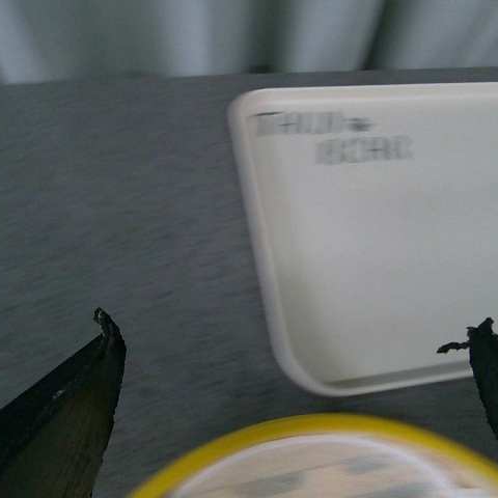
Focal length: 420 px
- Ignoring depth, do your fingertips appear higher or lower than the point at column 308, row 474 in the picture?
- Higher
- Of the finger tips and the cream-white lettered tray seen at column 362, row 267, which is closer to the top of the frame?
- The cream-white lettered tray seen at column 362, row 267
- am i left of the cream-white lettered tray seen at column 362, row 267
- Yes
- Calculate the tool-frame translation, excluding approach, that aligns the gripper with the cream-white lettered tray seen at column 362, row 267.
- Right: 6.2 centimetres and down: 7.6 centimetres
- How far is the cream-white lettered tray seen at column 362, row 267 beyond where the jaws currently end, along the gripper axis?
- Roughly 15.8 centimetres
